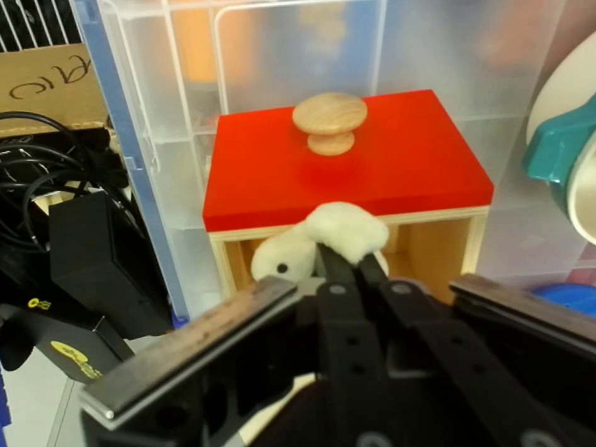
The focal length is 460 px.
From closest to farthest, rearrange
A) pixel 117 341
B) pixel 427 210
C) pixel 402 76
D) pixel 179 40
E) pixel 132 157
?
pixel 427 210 → pixel 179 40 → pixel 402 76 → pixel 132 157 → pixel 117 341

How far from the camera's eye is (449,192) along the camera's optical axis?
0.602 ft

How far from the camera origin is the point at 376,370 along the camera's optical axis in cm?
8.8

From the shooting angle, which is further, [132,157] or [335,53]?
[132,157]

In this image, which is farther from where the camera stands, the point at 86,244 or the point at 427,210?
the point at 86,244

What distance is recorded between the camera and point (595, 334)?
0.357 feet

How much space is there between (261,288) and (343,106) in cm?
10.6

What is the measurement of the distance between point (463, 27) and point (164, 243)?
0.236 meters

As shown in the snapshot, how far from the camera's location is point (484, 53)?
252 millimetres

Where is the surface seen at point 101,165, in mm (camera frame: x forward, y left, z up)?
(420, 184, 55)

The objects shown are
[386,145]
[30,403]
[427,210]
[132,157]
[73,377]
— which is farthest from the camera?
[30,403]

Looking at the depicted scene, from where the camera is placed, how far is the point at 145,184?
297 millimetres

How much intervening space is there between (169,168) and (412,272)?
0.554 feet

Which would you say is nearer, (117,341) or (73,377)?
(117,341)

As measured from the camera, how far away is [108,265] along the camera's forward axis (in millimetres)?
407

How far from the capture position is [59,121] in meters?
0.416

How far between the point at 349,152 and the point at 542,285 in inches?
10.23

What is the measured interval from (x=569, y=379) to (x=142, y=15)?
0.741 ft

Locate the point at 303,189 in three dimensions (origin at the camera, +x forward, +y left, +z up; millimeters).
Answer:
(195, -2, 14)

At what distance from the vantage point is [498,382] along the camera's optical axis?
0.085 metres

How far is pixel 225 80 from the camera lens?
0.823ft

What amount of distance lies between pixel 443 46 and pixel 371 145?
3.12 inches

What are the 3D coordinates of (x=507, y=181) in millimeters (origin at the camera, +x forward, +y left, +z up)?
(312, -137, 27)
